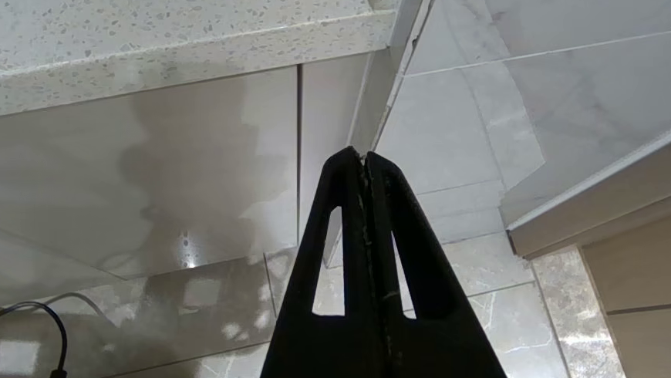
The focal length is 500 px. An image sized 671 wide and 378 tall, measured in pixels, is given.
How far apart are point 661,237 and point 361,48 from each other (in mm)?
877

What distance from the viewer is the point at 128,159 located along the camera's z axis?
417 mm

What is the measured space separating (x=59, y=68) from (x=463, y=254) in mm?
996

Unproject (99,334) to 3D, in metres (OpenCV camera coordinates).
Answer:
(-0.474, 0.291, 0.972)

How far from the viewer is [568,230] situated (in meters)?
0.949

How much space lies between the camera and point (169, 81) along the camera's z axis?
0.298 meters

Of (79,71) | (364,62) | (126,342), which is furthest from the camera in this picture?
(126,342)

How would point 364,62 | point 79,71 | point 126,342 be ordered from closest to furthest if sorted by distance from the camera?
point 79,71 → point 364,62 → point 126,342

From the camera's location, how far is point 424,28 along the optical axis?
0.961 ft

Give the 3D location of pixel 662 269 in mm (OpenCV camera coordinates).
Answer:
(620, 153, 965)

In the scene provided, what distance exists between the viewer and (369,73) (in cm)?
36.8

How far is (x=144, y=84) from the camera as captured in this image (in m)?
0.294

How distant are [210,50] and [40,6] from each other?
0.326ft

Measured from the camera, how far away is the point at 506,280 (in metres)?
1.132

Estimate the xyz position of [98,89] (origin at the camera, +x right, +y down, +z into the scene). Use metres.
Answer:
(-0.141, -0.060, 0.287)

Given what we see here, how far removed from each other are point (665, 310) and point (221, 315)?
88.8 cm

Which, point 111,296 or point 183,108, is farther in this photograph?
point 111,296

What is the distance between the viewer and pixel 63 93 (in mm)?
282

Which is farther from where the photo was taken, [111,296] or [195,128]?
[111,296]

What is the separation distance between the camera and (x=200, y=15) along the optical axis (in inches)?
10.84

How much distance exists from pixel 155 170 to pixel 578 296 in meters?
1.028

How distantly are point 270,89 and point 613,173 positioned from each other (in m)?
0.645

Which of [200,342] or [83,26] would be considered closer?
[83,26]
